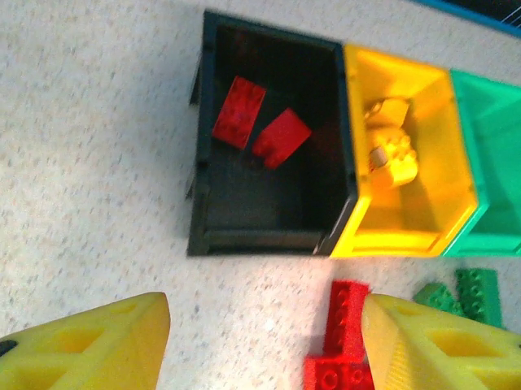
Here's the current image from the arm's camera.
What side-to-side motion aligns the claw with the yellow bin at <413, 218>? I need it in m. right: 0.154 m
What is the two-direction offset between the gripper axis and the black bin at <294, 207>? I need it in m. right: 0.027 m / down: 0.075 m
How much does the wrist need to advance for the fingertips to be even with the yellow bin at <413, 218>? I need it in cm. 21.6 cm
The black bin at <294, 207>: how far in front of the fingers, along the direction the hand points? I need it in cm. 19.5 cm
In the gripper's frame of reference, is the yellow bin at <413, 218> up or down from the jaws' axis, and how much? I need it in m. down: 0.099 m
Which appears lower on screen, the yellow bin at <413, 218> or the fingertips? the fingertips
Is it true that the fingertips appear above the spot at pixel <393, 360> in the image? yes
